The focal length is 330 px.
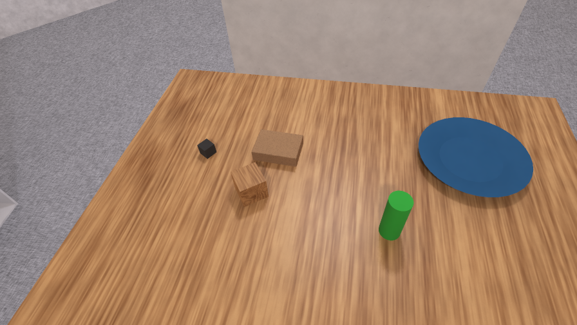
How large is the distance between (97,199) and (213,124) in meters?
0.24

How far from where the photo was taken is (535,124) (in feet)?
2.01

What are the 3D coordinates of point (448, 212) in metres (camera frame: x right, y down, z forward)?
(0.243, 0.076, 0.504)

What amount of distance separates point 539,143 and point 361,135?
1.009 feet

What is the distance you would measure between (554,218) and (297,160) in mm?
395

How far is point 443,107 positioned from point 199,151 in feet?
1.56

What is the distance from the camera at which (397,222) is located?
43.9cm

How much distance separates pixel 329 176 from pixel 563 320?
35.0 cm

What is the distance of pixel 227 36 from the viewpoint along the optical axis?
96.79 inches

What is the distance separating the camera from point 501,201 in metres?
0.51

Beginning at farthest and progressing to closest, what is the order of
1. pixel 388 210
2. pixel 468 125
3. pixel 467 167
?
1. pixel 468 125
2. pixel 467 167
3. pixel 388 210

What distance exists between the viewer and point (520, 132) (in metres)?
0.60

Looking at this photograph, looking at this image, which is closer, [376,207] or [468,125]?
[376,207]

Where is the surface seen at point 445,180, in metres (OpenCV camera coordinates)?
(0.248, 0.028, 0.523)

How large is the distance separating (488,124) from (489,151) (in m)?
0.06

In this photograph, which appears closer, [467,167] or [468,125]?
[467,167]

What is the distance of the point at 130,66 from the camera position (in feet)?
7.42

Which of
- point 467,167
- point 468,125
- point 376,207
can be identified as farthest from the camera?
point 468,125

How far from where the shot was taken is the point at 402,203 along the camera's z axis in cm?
42.5

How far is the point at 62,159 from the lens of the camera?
1.73 metres

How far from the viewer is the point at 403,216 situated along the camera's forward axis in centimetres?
42.9

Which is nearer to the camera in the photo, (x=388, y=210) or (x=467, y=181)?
(x=388, y=210)

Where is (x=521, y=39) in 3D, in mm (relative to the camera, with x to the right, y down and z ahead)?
(1582, -831, 2249)
